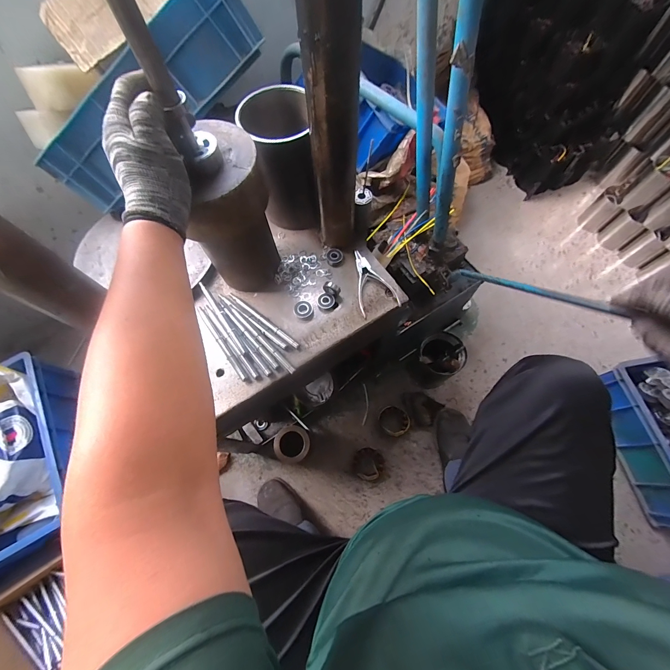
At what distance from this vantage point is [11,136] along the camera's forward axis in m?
0.653

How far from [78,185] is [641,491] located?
1.426 m

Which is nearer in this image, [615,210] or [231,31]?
[231,31]

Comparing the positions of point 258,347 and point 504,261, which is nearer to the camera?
point 258,347

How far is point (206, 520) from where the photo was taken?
20.0 centimetres

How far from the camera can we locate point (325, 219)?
0.529m

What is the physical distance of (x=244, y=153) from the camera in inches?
14.89

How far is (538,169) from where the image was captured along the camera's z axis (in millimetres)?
1073

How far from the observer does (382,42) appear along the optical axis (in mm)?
919

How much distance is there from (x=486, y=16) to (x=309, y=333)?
4.335 feet

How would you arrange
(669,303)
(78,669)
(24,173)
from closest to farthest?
(78,669) < (669,303) < (24,173)

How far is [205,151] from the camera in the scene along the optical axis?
35.9cm

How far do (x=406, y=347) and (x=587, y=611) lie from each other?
714 mm

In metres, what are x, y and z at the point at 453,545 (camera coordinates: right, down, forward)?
(0.132, 0.235, 0.340)

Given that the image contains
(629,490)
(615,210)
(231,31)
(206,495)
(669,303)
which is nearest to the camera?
(206,495)

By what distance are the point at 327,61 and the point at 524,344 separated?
946 millimetres

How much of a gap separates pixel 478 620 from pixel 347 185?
0.521 m

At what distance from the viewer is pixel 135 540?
0.169 meters

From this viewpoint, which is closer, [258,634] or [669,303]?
[258,634]

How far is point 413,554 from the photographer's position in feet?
1.115

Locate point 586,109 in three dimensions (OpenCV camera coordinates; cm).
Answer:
(84.4, -76.0, 102.1)

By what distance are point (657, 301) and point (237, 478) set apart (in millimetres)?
896

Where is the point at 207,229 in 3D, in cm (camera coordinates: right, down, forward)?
(-16.6, -13.8, 39.6)
